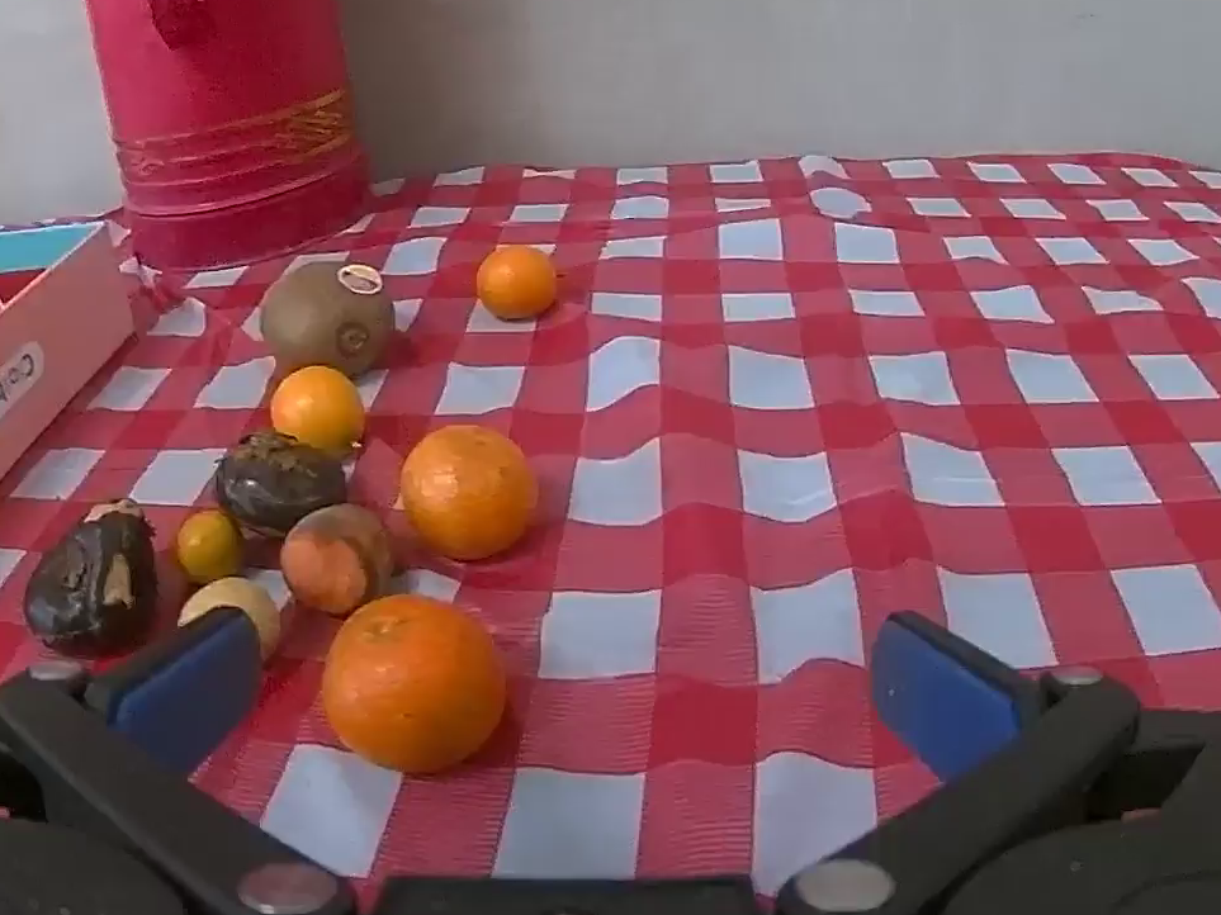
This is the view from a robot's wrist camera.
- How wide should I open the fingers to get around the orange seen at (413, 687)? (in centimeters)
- Roughly 4.3 cm
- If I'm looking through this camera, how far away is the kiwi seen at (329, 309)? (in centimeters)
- Roughly 36.4 cm
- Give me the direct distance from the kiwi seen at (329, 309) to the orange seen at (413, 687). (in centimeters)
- Roughly 20.1 cm
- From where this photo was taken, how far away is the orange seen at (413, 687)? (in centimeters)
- Roughly 19.9 cm
